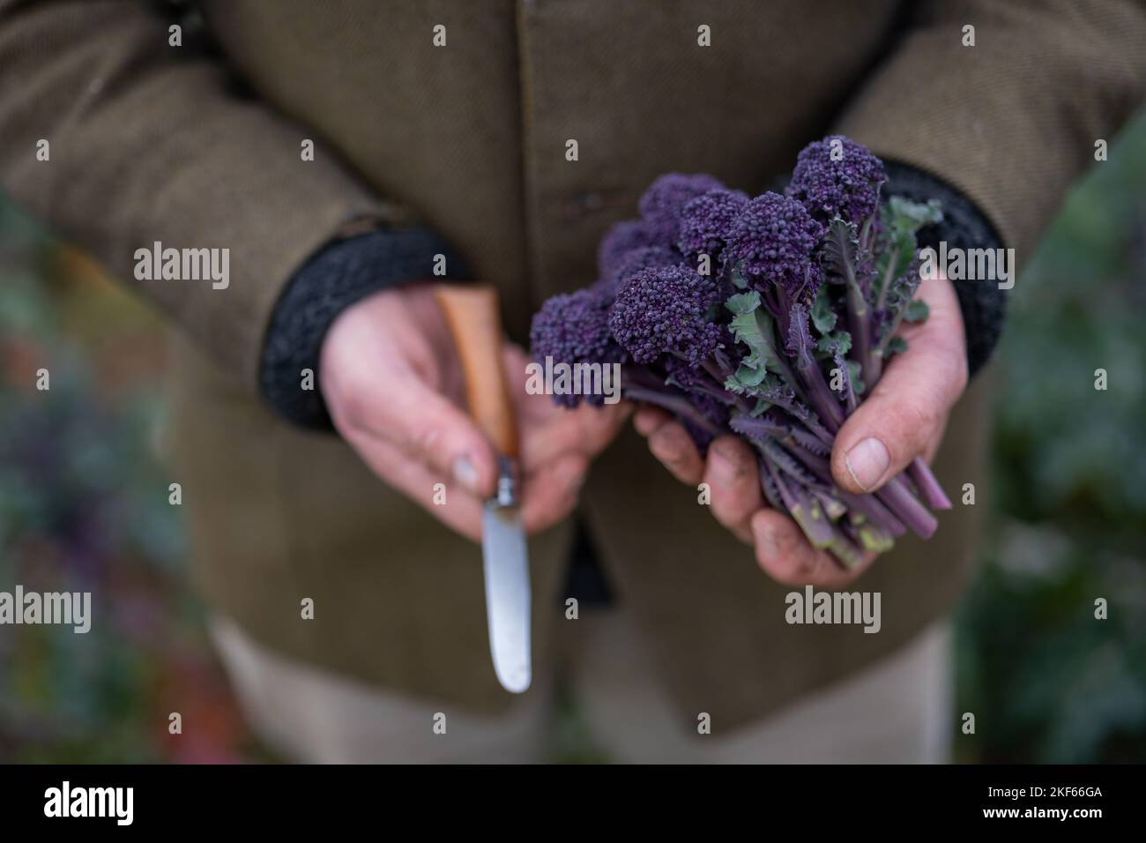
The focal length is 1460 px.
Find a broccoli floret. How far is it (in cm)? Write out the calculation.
Position in the image: (576, 332)
Edge pixels: (569, 406), (581, 289)
Span in pixels = sqrt((581 - 569)**2 + (406 - 289)**2) = 118 px
Real span ~ 4.4 cm
Distance from the camera = focal length * real span / span in pixels = 1460 * 4.4 / 118 = 54.4 cm
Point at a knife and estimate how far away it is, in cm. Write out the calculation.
Position in the image: (503, 504)
Edge pixels: (472, 285), (520, 690)
Span in pixels = sqrt((520 - 472)**2 + (690 - 285)**2) = 408 px
Real span ~ 16.8 cm
Distance from the camera = focal length * real span / span in pixels = 1460 * 16.8 / 408 = 60.1 cm
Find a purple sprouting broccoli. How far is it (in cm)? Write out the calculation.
Position in the image: (766, 329)
Edge pixels: (652, 185), (927, 536)
Span in pixels = sqrt((927 - 652)**2 + (536 - 185)**2) = 446 px
Real span ~ 16.3 cm
Distance from the camera = focal length * real span / span in pixels = 1460 * 16.3 / 446 = 53.4 cm
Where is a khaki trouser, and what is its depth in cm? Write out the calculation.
Position in the image: (602, 701)
Edge pixels: (241, 701), (946, 712)
Span in pixels = sqrt((946 - 241)**2 + (712 - 701)**2) = 705 px
Real span ~ 38.9 cm
Distance from the camera = focal length * real span / span in pixels = 1460 * 38.9 / 705 = 80.6 cm
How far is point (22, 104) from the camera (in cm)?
65.6
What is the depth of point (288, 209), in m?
0.64
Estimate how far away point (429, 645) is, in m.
0.75
